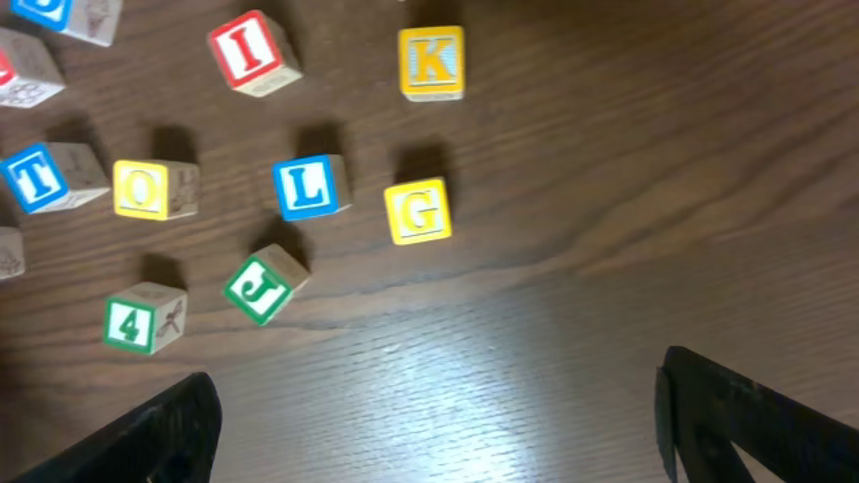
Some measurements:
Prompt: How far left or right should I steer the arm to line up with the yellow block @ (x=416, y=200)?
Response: 0.005 metres left

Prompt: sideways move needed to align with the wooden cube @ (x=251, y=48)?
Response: 0.086 metres left

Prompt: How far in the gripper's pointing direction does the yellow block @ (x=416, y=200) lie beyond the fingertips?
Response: 0.137 metres

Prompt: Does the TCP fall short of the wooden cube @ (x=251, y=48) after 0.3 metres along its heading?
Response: no

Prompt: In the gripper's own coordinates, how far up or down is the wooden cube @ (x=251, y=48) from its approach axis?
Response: 0.068 metres up

